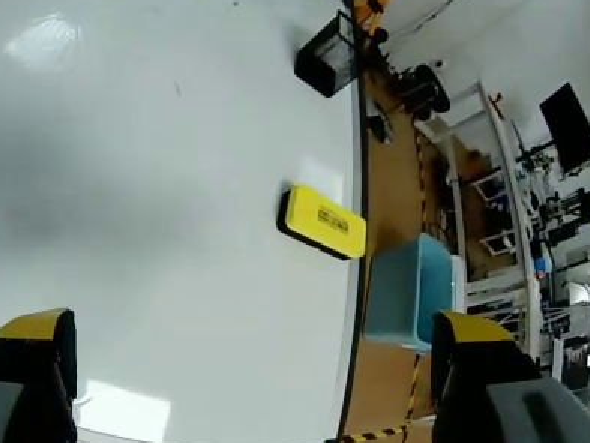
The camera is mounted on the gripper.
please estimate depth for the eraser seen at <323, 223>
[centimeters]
about 33.3 cm
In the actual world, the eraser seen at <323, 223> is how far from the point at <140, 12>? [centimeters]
about 32.8 cm
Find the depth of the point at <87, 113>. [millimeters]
about 225 mm
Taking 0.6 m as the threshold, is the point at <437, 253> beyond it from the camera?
yes
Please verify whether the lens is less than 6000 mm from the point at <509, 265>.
yes
